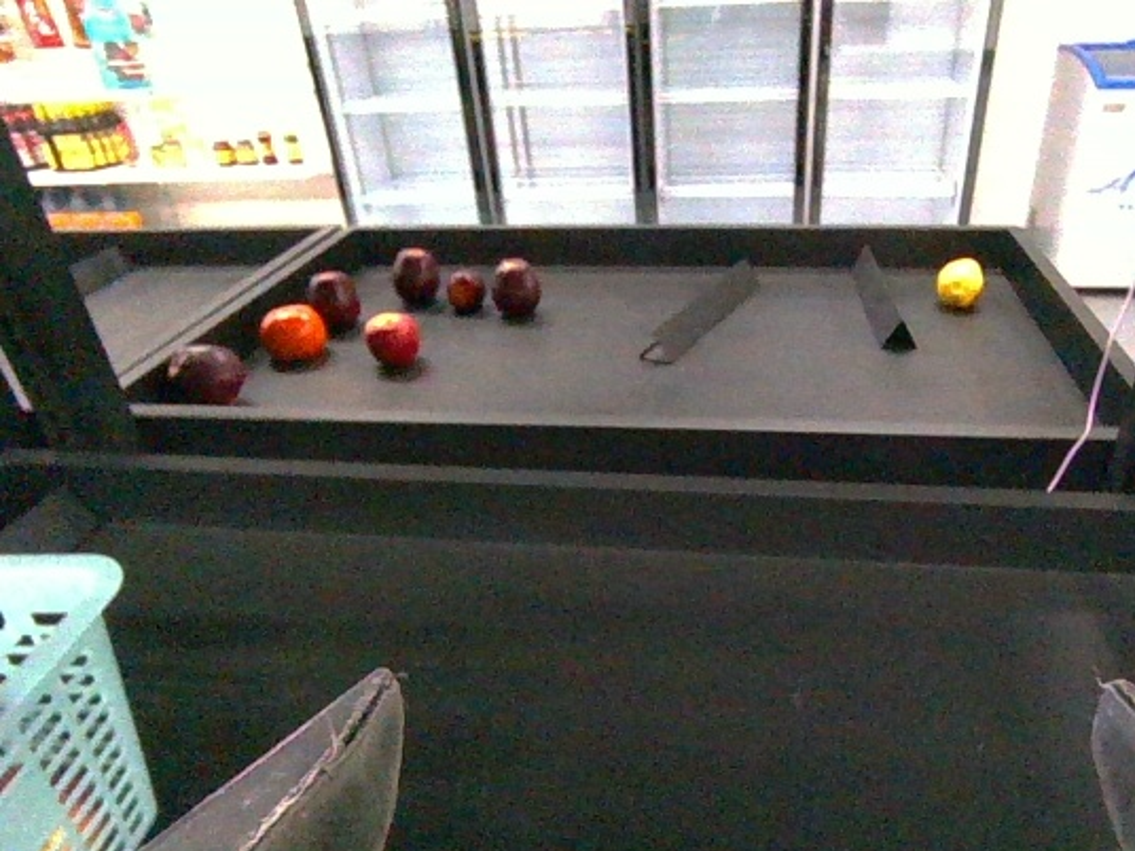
Operator: What depth does the camera see the apple at (392,333) at (meters)? Leave out the unit.
Robot: 1.107
Operator: How far back from the lens is the reddish-orange fruit at (293,333) (meters)? Leave out the unit.
Robot: 1.136
Operator: Quick check: the apple at (392,333) wider than 0.09m? Write 1 for yes and 0 for no.
Robot: 0
